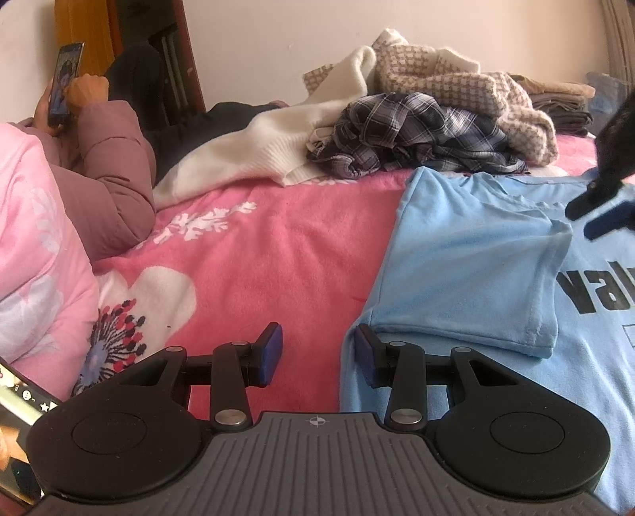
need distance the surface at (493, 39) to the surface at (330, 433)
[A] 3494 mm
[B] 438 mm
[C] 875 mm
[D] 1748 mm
[D]
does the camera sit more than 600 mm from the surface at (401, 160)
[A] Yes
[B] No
[B]
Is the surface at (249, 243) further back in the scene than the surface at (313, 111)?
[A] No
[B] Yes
[A]
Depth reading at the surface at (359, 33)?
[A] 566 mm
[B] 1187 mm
[B]
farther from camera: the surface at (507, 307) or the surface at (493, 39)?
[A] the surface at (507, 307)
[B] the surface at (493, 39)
[B]
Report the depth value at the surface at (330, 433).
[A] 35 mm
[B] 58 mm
[B]
